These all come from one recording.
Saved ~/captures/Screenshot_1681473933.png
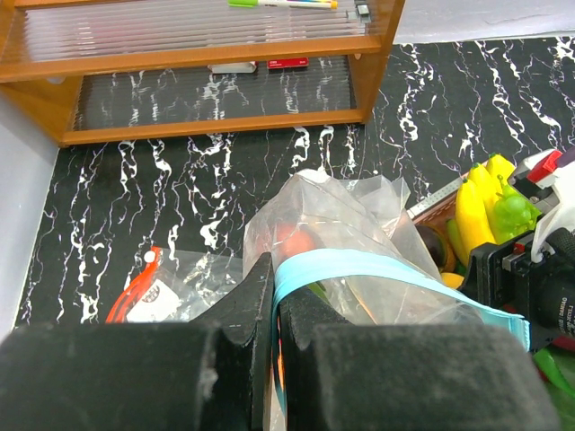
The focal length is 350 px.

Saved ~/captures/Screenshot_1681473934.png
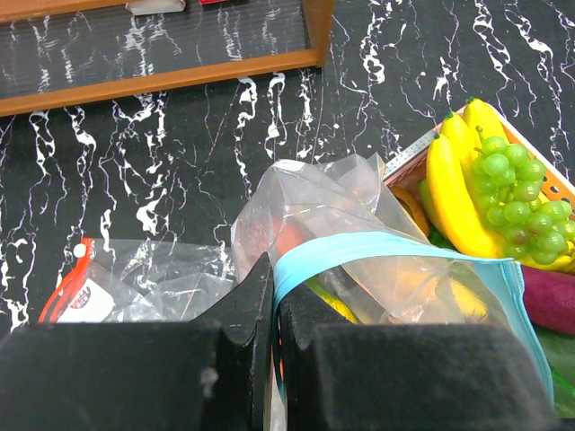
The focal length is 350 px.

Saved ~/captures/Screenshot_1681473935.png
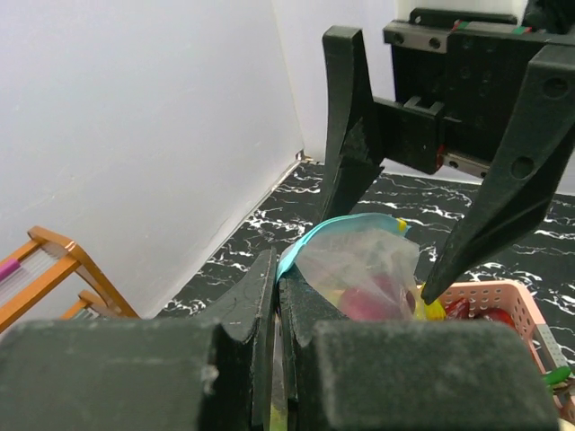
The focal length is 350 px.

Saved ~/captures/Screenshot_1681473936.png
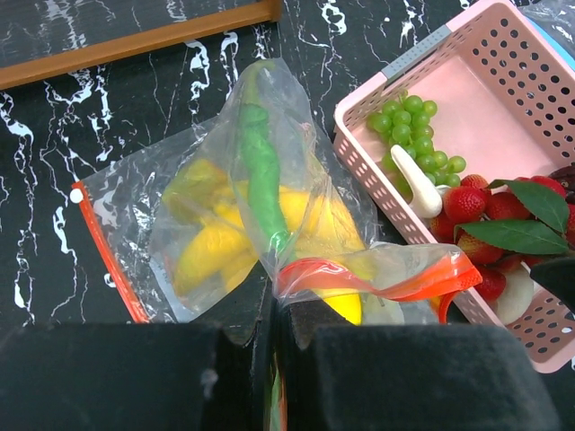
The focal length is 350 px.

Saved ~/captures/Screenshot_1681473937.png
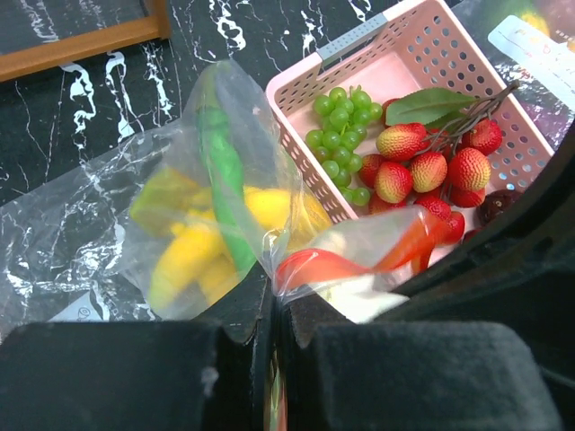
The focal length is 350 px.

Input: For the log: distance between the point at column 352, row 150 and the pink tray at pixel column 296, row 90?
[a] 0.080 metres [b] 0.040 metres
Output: a
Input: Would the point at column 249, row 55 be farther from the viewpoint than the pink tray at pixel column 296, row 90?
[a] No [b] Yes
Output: b
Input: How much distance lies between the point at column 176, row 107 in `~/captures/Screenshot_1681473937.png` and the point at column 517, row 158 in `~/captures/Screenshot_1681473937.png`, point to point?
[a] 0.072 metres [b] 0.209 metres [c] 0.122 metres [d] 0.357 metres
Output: d
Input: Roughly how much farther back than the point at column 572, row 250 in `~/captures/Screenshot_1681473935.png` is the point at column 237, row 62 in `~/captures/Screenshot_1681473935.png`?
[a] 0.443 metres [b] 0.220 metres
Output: b
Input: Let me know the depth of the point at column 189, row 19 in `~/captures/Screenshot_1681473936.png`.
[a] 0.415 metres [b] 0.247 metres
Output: a
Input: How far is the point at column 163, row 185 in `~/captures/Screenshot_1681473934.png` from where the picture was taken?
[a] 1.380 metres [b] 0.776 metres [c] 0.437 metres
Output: c
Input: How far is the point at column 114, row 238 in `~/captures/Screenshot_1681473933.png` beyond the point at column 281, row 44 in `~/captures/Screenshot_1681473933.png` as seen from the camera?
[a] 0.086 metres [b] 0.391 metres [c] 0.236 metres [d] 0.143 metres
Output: a
